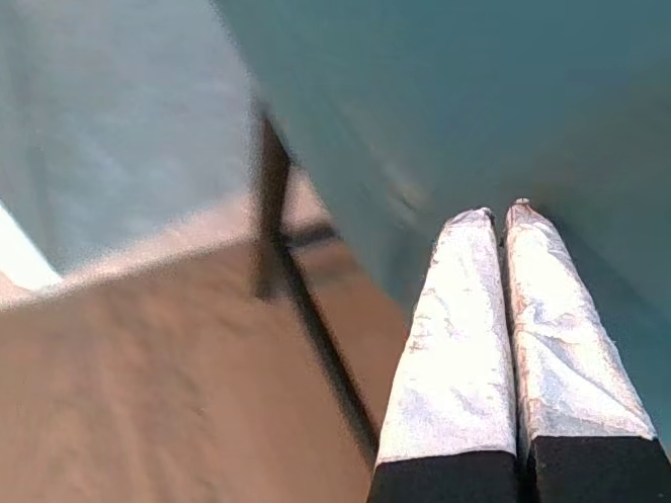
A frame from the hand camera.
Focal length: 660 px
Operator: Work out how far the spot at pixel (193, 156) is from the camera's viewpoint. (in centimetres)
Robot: around 99.9 cm
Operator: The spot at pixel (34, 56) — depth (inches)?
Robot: around 43.0 in
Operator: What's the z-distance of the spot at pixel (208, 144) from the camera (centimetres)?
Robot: around 101.0 cm
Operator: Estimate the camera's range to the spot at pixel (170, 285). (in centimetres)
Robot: around 89.5 cm
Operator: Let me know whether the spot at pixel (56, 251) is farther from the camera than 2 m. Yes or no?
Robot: no
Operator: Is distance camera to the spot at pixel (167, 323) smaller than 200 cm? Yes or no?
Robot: yes
